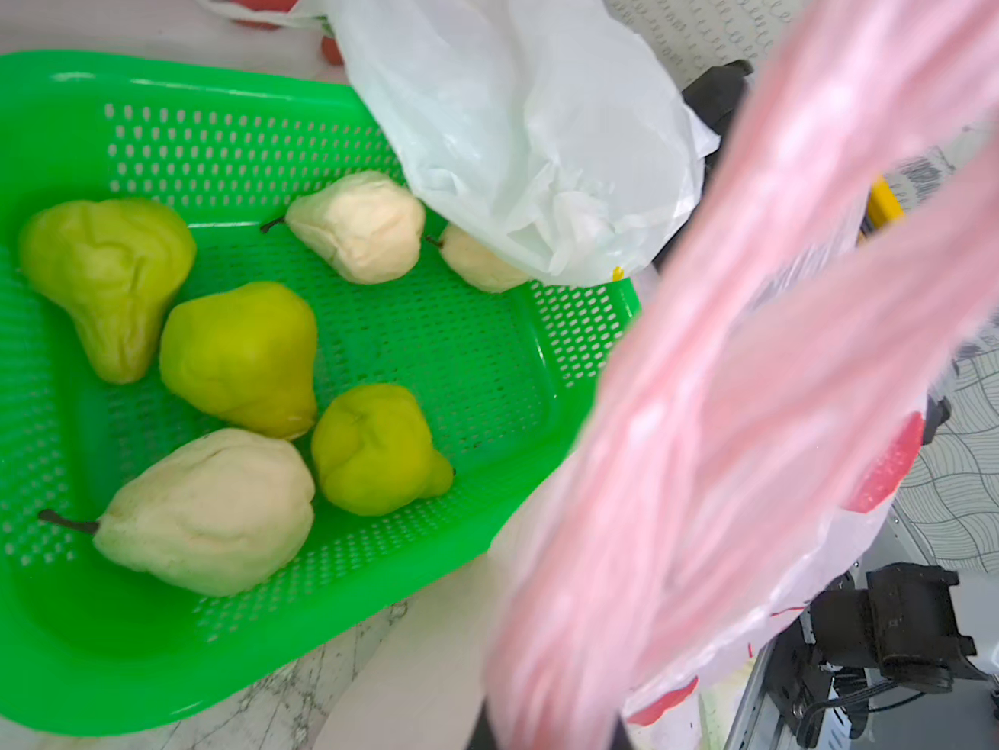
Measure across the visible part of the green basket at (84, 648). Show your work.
Real span: about 26.6 cm
Edge pixels: (243, 73), (297, 657)
Apparent span = sqrt((297 - 243)^2 + (657 - 73)^2) = 586 px
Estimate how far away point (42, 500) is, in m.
0.209
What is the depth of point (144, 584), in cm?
23.2
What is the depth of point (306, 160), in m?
0.330
